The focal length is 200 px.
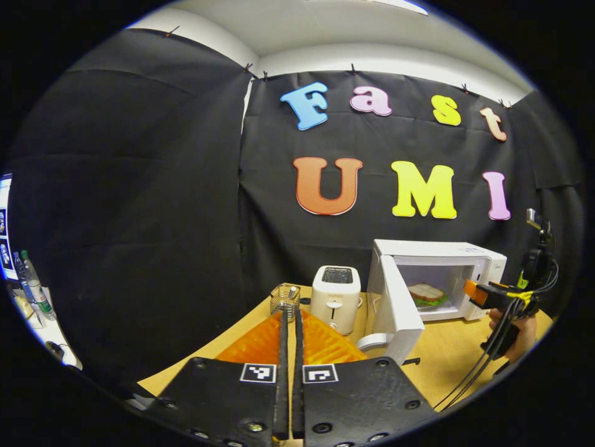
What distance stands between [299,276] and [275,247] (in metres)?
0.191

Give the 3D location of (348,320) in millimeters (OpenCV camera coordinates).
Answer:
(127, 273, 431)

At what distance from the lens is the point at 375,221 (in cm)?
82.0

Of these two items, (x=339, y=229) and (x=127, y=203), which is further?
(x=339, y=229)

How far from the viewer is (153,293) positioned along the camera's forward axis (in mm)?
533

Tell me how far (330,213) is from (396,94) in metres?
0.872

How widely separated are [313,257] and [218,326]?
1.978 feet

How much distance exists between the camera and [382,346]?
156 millimetres

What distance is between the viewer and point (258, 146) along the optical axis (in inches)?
35.27

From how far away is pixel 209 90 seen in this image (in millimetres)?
642

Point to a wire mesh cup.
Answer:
(284, 300)

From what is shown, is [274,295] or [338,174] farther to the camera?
[338,174]

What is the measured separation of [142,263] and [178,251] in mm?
154

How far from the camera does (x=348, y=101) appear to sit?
0.846 m

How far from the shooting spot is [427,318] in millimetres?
426

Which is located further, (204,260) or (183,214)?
(204,260)

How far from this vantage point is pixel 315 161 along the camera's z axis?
0.876 metres

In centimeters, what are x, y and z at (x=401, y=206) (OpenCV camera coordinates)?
(46.5, -8.8, 79.5)
